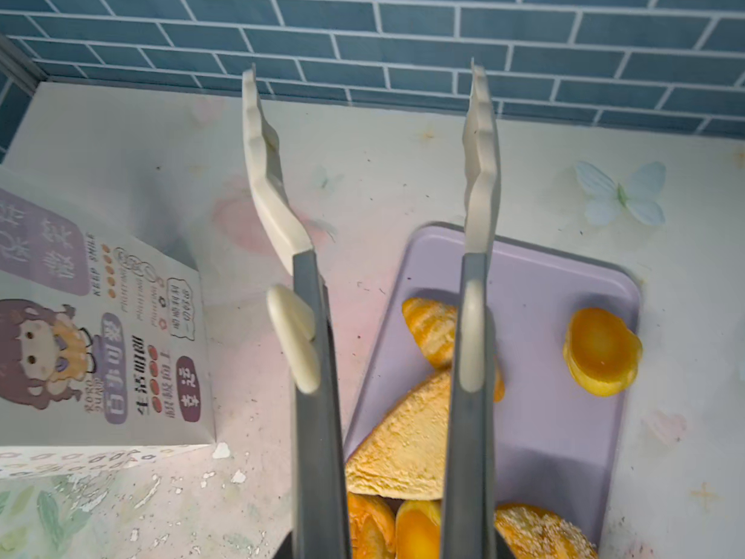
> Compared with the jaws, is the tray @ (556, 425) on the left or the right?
right
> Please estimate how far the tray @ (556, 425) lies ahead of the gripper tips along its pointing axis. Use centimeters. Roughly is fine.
28
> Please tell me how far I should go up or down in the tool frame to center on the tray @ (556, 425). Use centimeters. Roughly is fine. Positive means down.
21
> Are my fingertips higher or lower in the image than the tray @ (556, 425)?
lower
